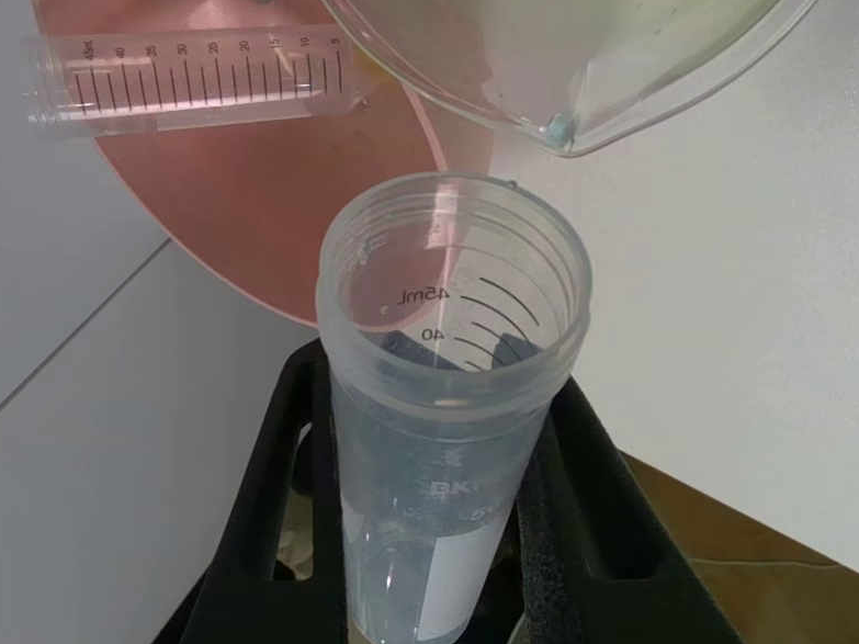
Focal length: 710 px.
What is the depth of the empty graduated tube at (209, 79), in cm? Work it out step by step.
Real size ≈ 10.7 cm
Endpoints: (31, 87), (371, 73)
Apparent size = √((371 − 31)² + (87 − 73)²) = 340 px
Distance from the camera = focal length × real size / apparent size = 710 × 10.7 / 340 = 22.3 cm
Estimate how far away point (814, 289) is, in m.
0.225
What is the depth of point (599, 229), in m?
0.258
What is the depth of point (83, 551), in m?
0.489
